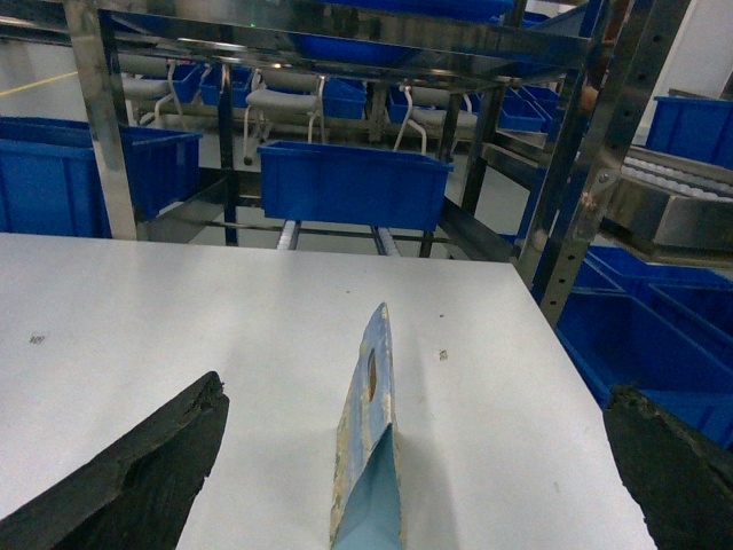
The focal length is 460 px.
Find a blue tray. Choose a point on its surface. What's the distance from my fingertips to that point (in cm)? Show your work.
Where the fingertips would meet: at (415, 388), depth ≈ 10.1 cm
Blue tray: at (314, 182), depth ≈ 110.2 cm
Ahead = object depth − fingertip depth = 110.2 − 10.1 = 100.1 cm
Right of the fingertips ≈ -15.4 cm
Down from the fingertips ≈ -26.8 cm
Distance = √(ahead² + right² + down²) = √(100.1² + (-15.4)² + (-26.8)²) = 104.8 cm
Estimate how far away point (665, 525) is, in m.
0.083
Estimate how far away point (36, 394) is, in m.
0.441
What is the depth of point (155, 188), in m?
1.012
